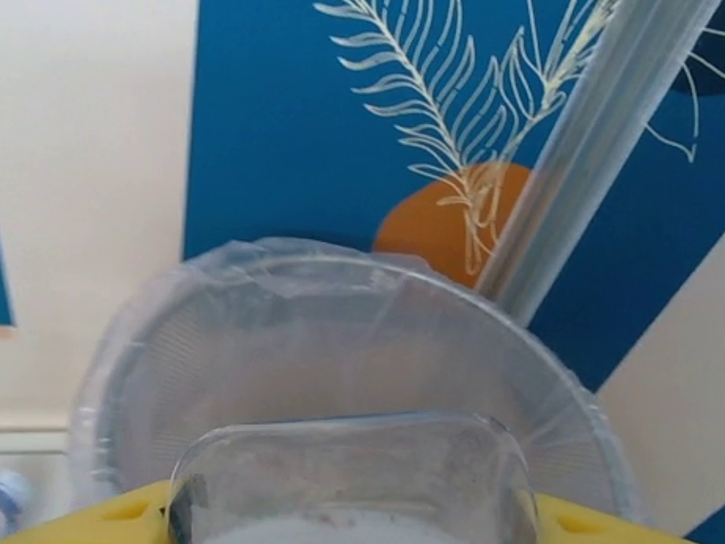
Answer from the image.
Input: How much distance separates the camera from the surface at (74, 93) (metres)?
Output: 0.363 m
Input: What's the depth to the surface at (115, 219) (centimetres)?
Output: 42.7 cm
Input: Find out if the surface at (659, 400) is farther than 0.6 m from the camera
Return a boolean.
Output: false
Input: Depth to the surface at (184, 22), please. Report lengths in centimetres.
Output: 35.0 cm
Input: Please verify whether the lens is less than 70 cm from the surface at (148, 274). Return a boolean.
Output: true
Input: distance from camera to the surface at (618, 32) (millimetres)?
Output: 397 mm
